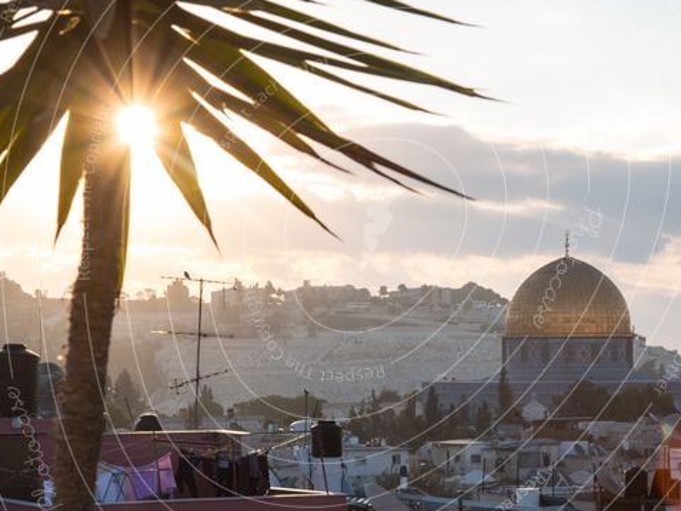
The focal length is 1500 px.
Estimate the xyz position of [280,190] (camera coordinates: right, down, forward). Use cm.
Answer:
(-36, -39, 898)

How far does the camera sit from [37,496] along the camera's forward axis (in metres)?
18.3

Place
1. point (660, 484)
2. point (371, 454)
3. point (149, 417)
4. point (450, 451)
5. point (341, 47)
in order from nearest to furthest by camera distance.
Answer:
point (341, 47) → point (149, 417) → point (660, 484) → point (371, 454) → point (450, 451)

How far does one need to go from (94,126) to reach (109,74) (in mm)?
416

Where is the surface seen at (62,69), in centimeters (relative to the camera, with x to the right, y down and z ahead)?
(-169, -113, 918)

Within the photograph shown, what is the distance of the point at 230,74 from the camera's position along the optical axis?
30.1 feet

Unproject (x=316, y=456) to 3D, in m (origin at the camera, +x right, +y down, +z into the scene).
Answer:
(-0.40, 3.28, 24.58)

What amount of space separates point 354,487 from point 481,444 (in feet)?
103

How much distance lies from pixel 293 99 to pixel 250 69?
1.10 feet

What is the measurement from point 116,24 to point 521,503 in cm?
3273

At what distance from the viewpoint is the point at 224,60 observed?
9.20 metres

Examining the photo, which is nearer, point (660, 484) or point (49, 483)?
point (49, 483)

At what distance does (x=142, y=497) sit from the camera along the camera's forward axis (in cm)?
1963

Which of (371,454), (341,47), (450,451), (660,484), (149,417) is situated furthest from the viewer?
(450,451)

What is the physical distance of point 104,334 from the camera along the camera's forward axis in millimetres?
8945

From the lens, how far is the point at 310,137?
8473 millimetres

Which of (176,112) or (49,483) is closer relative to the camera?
(176,112)

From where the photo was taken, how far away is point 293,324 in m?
64.0

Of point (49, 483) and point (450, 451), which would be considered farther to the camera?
point (450, 451)

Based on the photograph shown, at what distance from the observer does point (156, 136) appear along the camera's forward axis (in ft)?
30.9

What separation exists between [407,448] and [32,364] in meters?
54.9

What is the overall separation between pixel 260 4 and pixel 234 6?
0.26 m

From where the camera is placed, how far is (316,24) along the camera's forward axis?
8.64 m
